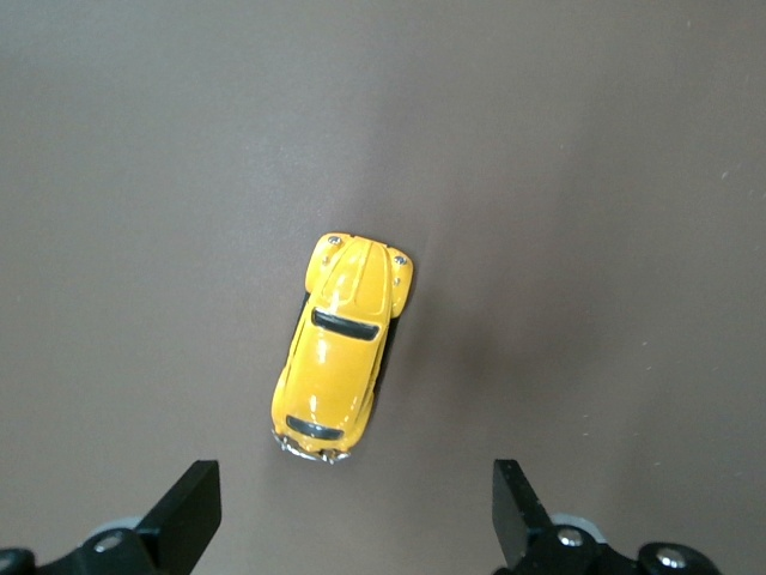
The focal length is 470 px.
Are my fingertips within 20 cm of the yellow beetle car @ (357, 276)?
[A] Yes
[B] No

A

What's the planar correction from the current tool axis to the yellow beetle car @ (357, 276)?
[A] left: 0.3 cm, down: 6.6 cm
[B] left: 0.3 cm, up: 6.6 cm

B

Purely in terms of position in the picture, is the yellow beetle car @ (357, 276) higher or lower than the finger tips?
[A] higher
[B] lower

A

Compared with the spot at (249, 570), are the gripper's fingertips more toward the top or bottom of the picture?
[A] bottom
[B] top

B

